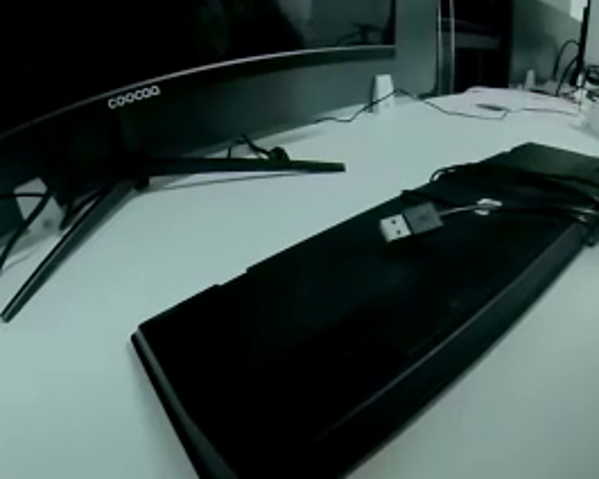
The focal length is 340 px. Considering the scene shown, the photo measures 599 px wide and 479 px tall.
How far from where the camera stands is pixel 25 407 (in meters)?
0.136

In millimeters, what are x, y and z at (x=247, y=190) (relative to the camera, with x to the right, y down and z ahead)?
(-50, -48, 338)

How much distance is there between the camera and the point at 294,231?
0.859ft

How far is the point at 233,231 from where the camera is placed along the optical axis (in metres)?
0.271

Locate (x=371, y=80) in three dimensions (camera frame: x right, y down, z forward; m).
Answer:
(0.119, -0.262, 0.567)

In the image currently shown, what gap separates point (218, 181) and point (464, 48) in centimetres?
131.1

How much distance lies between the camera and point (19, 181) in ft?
0.976

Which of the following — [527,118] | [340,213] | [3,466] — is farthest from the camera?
[527,118]

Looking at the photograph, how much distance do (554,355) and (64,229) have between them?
0.419m

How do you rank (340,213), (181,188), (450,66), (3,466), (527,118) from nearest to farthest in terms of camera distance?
1. (3,466)
2. (340,213)
3. (181,188)
4. (527,118)
5. (450,66)

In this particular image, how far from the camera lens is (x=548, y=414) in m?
0.122

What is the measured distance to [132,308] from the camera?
0.201 metres

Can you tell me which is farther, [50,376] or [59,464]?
[50,376]

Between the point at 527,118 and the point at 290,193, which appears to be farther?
the point at 527,118

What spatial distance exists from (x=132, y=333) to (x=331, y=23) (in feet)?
1.147

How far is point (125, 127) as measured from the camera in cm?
35.1

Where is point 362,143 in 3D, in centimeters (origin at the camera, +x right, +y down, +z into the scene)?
(7.9, -12.1, 44.3)

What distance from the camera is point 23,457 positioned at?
0.362 feet

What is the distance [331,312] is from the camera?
14.8 centimetres

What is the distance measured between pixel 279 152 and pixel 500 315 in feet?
0.937

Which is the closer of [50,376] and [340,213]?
[50,376]

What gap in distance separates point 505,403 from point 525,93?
92.4 centimetres

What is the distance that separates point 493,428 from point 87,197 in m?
0.419
